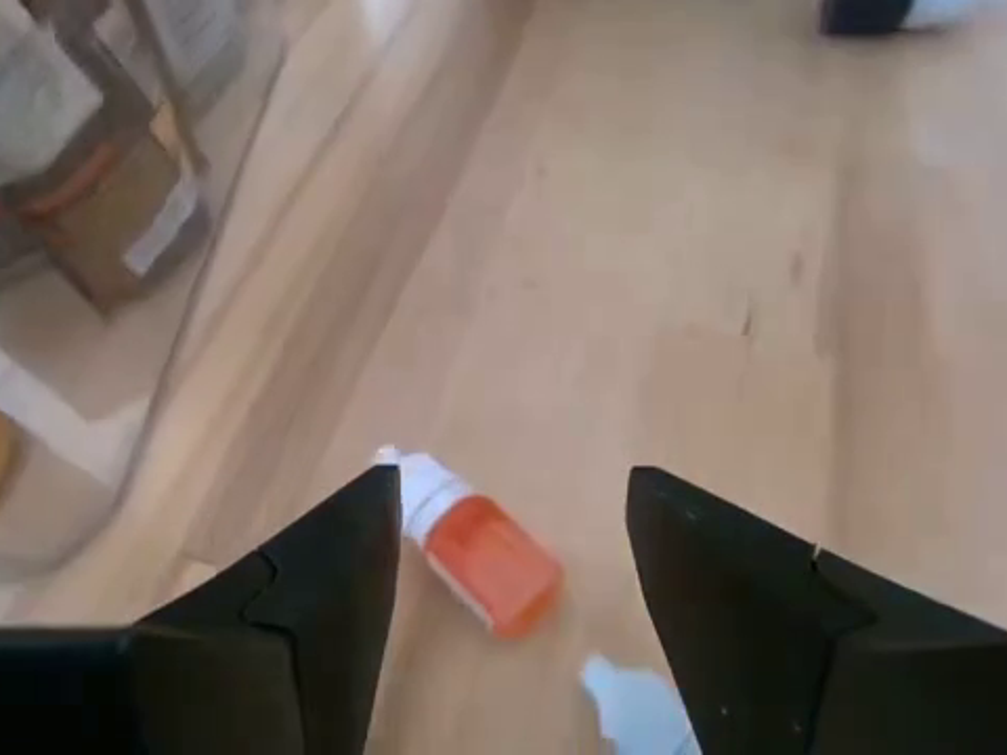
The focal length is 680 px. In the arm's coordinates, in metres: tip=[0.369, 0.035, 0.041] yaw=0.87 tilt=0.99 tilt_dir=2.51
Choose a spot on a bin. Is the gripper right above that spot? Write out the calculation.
Bin: pixel (32, 315)
Going straight down, the gripper lands at: (524, 563)
Gap right in the image ≈ -0.140 m
Gap up in the image ≈ 0.085 m
Image right, in the arm's axes = (cos(yaw), sin(yaw)) = (cos(0.87), sin(0.87)) = (0.645, 0.764)
Image up, in the arm's axes = (-sin(yaw), cos(yaw)) = (-0.764, 0.645)
Move = gap right × image right + gap up × image up = -0.140 × (0.645, 0.764) + 0.085 × (-0.764, 0.645) = (-0.155, -0.052) m
New position = tip + move = (0.369, 0.035) + (-0.155, -0.052) = (0.214, -0.017) m
Length of the move = √((-0.155)² + (-0.052)²) = 0.163 m
Lined up (within 0.02 m)? 0.163 ≥ 0.02, so no
